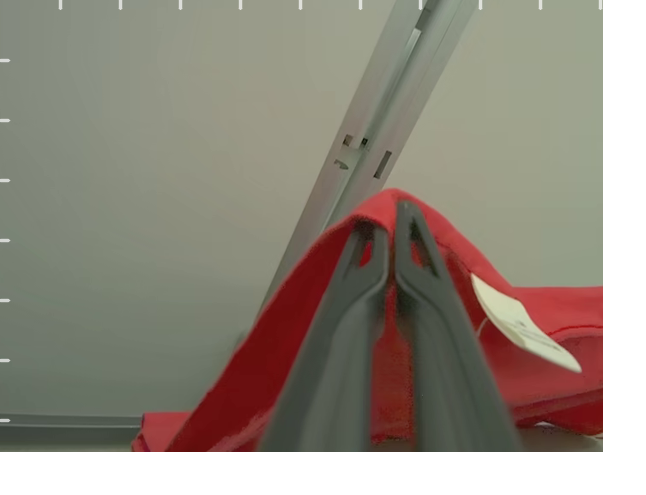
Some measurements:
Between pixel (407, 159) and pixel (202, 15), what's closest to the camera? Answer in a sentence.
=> It's pixel (202, 15).
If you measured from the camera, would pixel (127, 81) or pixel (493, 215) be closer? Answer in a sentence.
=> The nearer one is pixel (127, 81).
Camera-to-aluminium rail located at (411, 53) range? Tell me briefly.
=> Around 40.2 centimeters.
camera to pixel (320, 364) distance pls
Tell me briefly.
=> Roughly 6.5 centimeters from the viewpoint.
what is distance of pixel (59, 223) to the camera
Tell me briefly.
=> 42.4 centimeters, roughly.
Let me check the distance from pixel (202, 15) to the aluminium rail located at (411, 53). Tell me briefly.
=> About 19.7 centimeters.
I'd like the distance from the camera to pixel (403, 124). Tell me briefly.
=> About 43.9 centimeters from the camera.
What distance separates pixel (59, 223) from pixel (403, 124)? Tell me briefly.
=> roughly 34.5 centimeters
